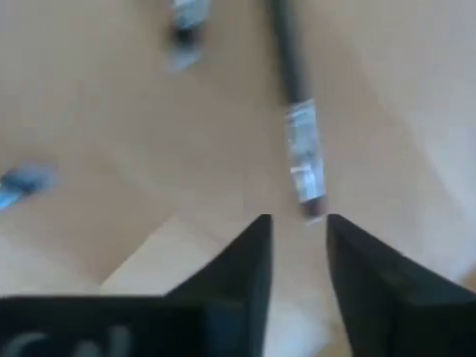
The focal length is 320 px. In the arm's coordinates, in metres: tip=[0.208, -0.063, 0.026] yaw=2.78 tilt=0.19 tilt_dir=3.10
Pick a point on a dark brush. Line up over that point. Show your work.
Dark brush: at (301, 159)
Where the gripper would land: (283, 195)
Offset right in the image: about 0.008 m
Offset up in the image: about 0.017 m
Image right, in the arm's axes = (cos(yaw), sin(yaw)) = (cos(2.78), sin(2.78)) = (-0.935, 0.354)
Image up, in the arm's axes = (-sin(yaw), cos(yaw)) = (-0.354, -0.935)
Move = offset right * image right + offset up * image up = 0.008 * (-0.935, 0.354) + 0.017 * (-0.354, -0.935) = (-0.013, -0.013) m
Target = tip + move = (0.208, -0.063) + (-0.013, -0.013) = (0.195, -0.076) m
Length of the move = sqrt((-0.013)^2 + (-0.013)^2) = 0.018 m
Lined up already (within 0.02 m)? 0.018 < 0.02, so yes
